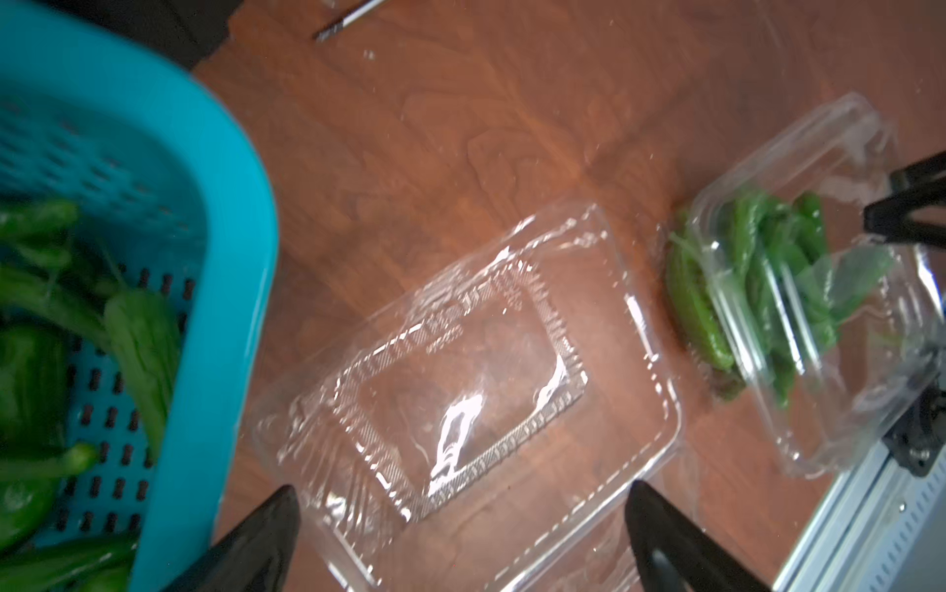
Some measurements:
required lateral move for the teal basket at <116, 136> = left
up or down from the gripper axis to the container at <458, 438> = down
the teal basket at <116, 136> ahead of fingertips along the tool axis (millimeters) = 25
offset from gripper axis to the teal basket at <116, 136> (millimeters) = 84 to the left, 85 up
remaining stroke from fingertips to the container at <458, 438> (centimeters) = 8.1
